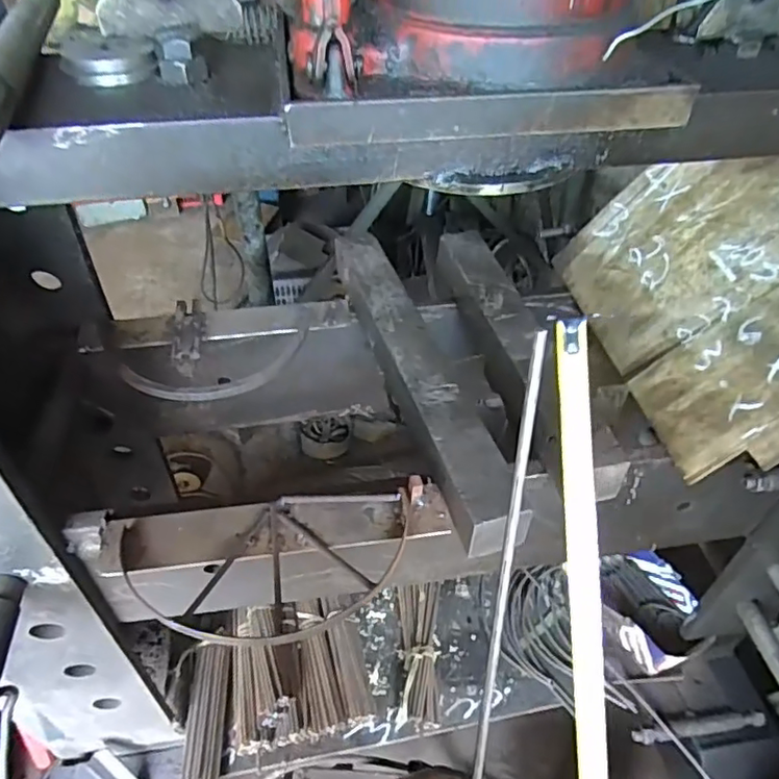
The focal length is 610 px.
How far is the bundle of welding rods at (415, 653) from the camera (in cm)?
99.0
